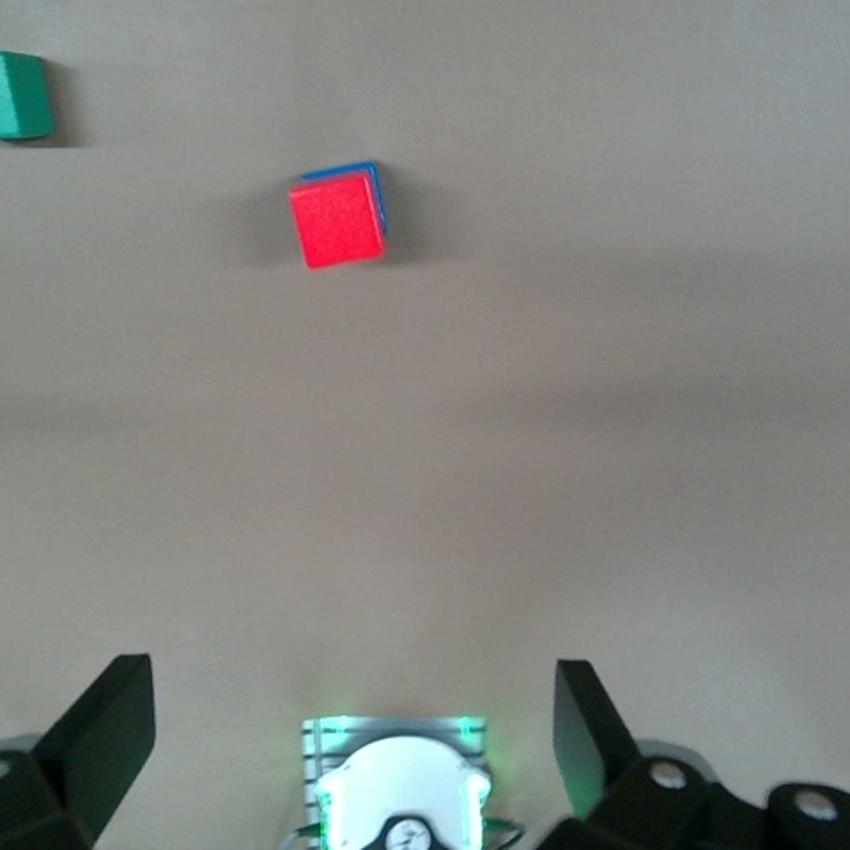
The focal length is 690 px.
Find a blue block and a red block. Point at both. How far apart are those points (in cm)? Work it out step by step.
Blue block: pixel (363, 169), depth ≈ 45.9 cm
Red block: pixel (337, 220), depth ≈ 42.8 cm
Offset in the image plane ≈ 4.6 cm
Depth offset = 45.9 - 42.8 = 3.1 cm
Straight-line distance = sqrt(offset in the image plane^2 + depth offset^2) = sqrt(4.6^2 + 3.1^2) = 5.5 cm
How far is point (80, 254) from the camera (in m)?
0.516
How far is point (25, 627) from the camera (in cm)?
66.3
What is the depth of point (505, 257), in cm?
52.6
